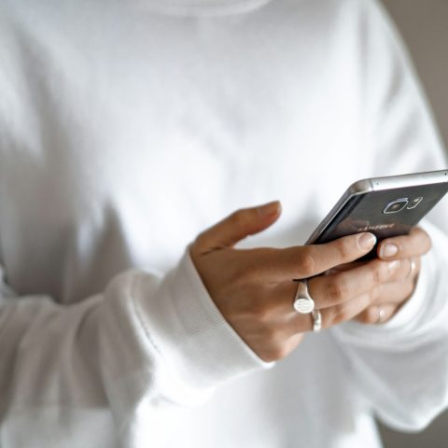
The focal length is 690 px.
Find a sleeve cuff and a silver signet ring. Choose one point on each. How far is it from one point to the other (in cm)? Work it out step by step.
Sleeve cuff: at (191, 329), depth ~ 48.3 cm
Silver signet ring: at (303, 299), depth ~ 45.5 cm
Gap across the image ~ 7.9 cm
Depth gap = 48.3 - 45.5 = 2.8 cm
Distance = sqrt(gap across the image**2 + depth gap**2) = sqrt(7.9**2 + 2.8**2) = 8.4 cm
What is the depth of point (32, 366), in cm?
50.9
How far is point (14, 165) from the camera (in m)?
0.521
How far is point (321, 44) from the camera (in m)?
0.590
